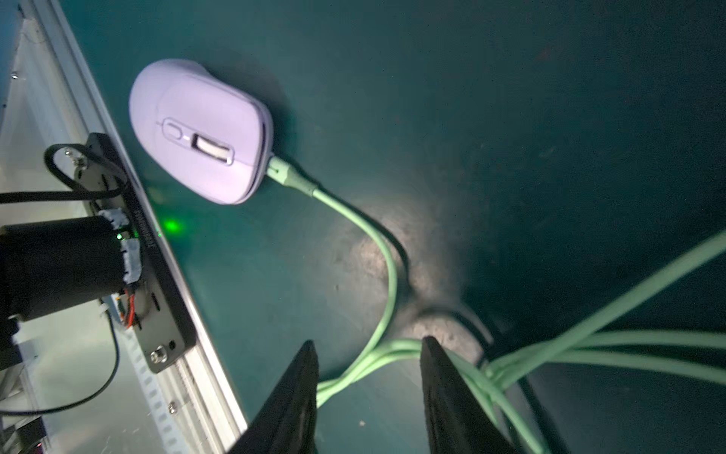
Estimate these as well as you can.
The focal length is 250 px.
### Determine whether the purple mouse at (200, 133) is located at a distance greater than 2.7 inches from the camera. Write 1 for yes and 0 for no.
1

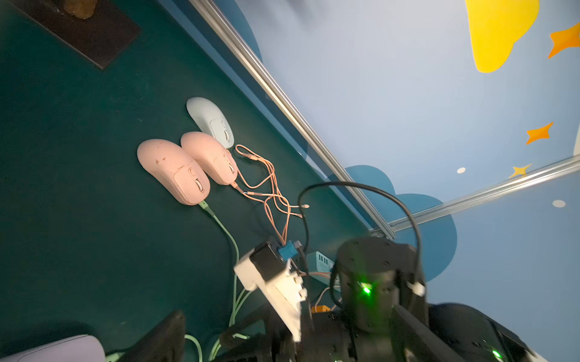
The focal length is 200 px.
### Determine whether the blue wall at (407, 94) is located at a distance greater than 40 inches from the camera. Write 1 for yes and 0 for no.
0

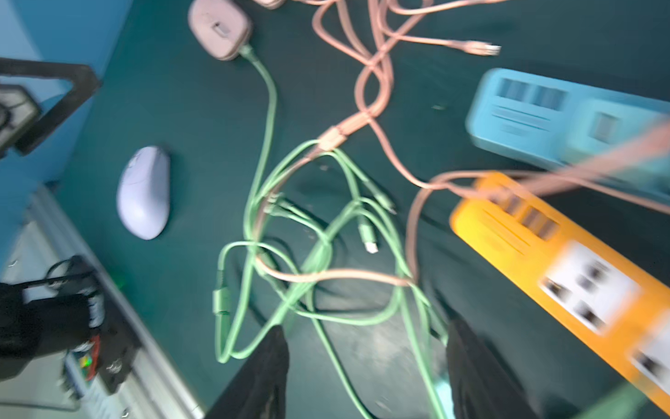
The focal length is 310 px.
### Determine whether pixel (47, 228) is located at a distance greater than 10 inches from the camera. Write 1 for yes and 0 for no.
1

